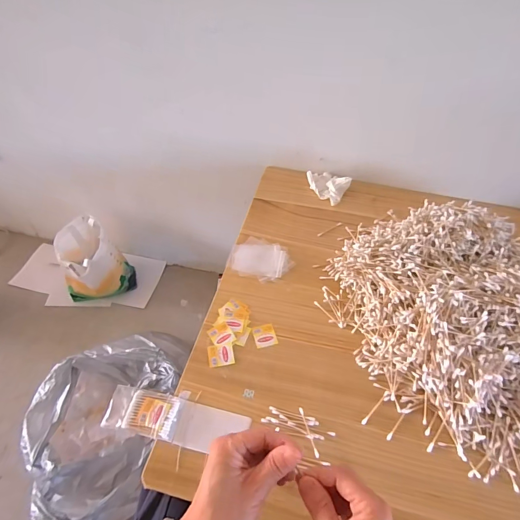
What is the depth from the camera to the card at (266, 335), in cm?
69.1
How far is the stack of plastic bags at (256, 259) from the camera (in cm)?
80.7
